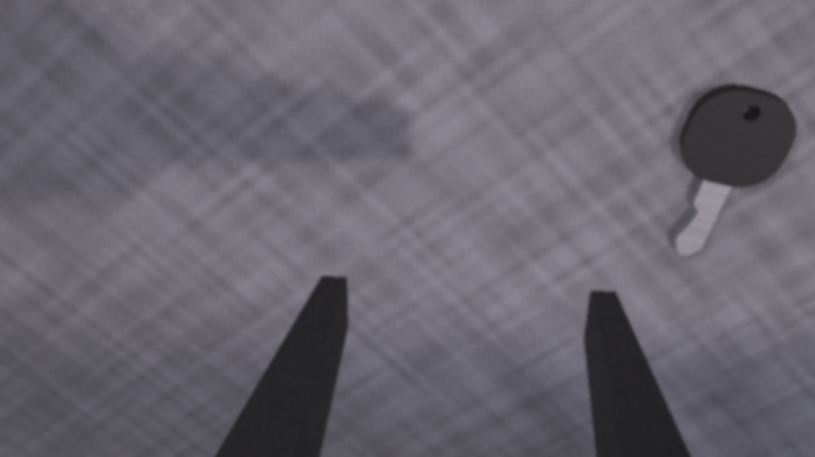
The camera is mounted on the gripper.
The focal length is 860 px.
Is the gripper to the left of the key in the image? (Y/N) Y
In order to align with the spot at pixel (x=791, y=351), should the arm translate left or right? right
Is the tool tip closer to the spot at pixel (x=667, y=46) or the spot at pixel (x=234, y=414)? spot at pixel (x=667, y=46)
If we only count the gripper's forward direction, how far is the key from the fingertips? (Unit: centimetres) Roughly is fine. 6
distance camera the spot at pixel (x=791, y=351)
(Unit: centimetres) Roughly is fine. 23
